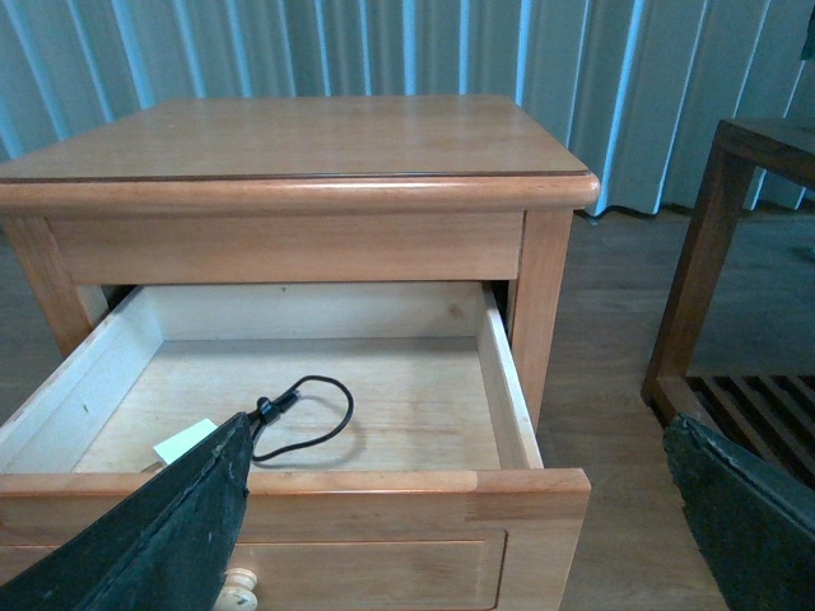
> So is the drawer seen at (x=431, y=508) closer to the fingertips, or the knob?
The drawer is the nearer one.
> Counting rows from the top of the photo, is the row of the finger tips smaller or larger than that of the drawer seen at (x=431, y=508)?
The row number is smaller for the finger tips.
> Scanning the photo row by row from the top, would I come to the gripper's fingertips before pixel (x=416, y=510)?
Yes.
